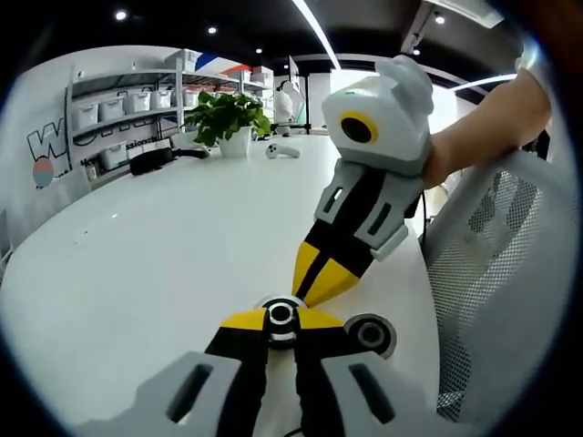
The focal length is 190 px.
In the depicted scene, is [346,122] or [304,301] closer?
[346,122]

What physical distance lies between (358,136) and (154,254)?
0.26 m

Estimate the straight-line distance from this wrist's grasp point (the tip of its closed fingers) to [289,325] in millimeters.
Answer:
12

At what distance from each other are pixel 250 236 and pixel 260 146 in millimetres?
920

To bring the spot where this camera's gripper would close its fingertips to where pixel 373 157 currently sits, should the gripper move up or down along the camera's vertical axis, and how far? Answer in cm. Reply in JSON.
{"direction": "up", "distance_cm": 10.6}

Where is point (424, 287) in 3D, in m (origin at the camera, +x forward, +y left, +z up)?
(0.156, -0.143, -0.069)

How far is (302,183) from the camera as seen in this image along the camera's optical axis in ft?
1.41

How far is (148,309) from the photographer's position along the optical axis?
5.26 inches

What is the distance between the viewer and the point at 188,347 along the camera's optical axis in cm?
11.0

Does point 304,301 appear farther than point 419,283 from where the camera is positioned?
No

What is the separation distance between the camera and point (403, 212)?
0.379 feet

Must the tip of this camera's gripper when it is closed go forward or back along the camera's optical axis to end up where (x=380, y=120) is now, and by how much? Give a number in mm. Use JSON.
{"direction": "back", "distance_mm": 21}

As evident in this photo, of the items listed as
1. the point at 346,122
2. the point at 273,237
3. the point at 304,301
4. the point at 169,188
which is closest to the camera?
the point at 346,122

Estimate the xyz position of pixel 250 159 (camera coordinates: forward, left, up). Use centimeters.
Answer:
(68.9, 14.1, 23.3)

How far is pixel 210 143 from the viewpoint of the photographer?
0.69 metres

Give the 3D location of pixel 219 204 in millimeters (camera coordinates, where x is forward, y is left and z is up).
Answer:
(338, 124, 32)

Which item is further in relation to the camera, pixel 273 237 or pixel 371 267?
pixel 273 237

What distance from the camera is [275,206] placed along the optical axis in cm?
32.3

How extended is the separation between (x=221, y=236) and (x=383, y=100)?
0.767 feet

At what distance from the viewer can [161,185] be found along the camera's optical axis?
0.48 metres

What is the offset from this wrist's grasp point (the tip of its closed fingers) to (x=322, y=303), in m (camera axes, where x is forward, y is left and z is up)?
(0.037, -0.027, -0.012)

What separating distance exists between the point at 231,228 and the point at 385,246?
0.675 feet

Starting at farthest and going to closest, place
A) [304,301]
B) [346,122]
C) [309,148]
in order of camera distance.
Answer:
[309,148] → [304,301] → [346,122]

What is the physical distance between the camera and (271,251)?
0.713 feet

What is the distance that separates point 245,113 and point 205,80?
9.290 feet

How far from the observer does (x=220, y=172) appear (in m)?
0.55

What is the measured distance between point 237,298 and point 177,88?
2640 mm
